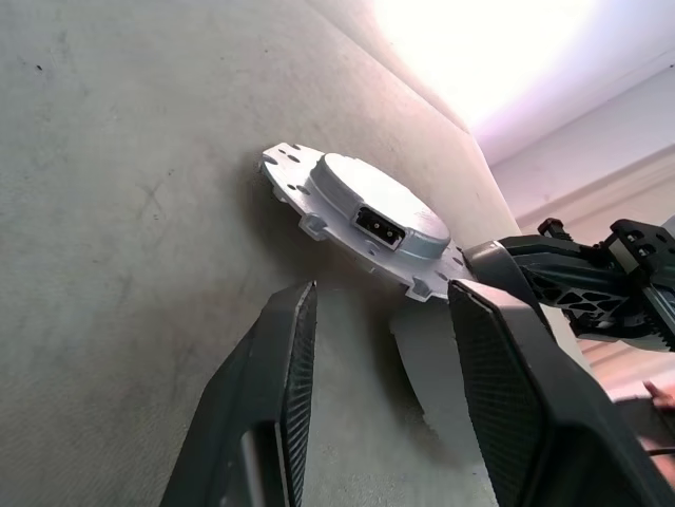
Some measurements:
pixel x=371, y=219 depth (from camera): 145mm
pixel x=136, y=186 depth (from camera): 104mm
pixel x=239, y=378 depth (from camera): 73mm
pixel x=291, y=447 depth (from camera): 68mm
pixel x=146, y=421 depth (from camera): 77mm
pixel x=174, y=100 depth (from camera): 130mm
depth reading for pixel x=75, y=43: 108mm
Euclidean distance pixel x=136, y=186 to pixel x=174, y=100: 40mm
